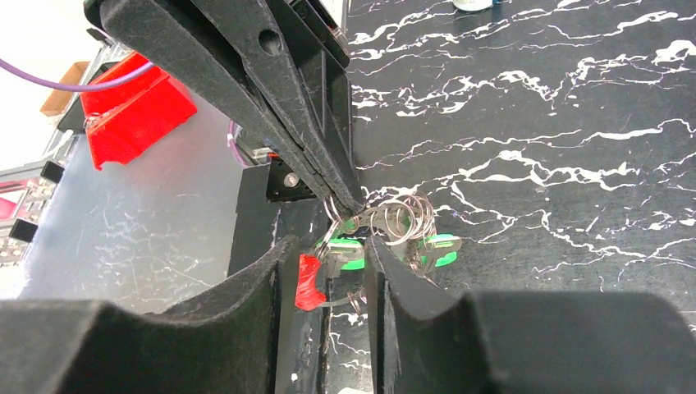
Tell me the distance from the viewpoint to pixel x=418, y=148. 39.6 cm
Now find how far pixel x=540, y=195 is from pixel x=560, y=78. 14.4 cm
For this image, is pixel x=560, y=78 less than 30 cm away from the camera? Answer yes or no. no
